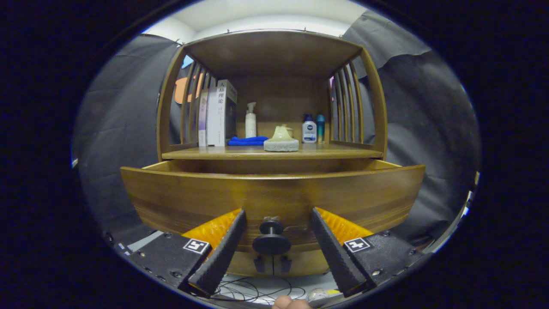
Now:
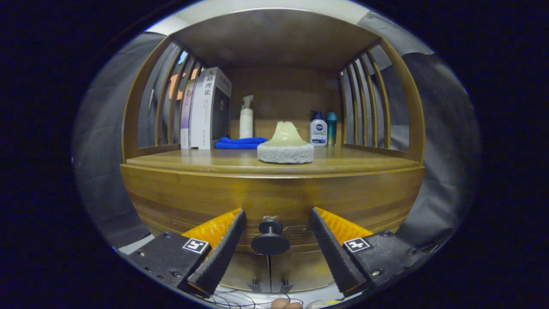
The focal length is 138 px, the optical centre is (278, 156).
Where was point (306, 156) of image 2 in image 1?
[294, 147]
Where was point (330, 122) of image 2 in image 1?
[319, 123]
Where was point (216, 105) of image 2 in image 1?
[227, 111]
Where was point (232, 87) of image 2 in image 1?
[237, 95]
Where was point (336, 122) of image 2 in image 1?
[324, 123]
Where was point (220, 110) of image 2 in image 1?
[229, 114]
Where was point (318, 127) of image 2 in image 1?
[309, 127]
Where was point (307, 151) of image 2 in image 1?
[294, 144]
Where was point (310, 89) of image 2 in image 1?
[303, 96]
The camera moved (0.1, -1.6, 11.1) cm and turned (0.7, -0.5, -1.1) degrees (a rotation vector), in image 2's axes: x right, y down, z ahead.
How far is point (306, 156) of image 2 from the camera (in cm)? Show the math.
Same point in image 1: (294, 147)
Lens distortion: small
With the camera's turn undone = (294, 147) rotated by (-0.7, 0.5, 1.1) degrees = (295, 149)
Disparity in x = 295 − 306 = -11 px
Pixels from centre = 295 − 278 = 17 px
Depth = (focal length × move right − pixels from centre × move ahead) ÷ disparity = (138 × 0.1 − 17 × 11.1) ÷ (-11) = (13.8 − 188.7) ÷ (-11) = -174.9 ÷ (-11) = 15.9 cm
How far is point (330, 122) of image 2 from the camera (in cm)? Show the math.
Same point in image 1: (319, 123)
Lens distortion: too large to triangulate
Estimated depth ≈ 44.1 cm
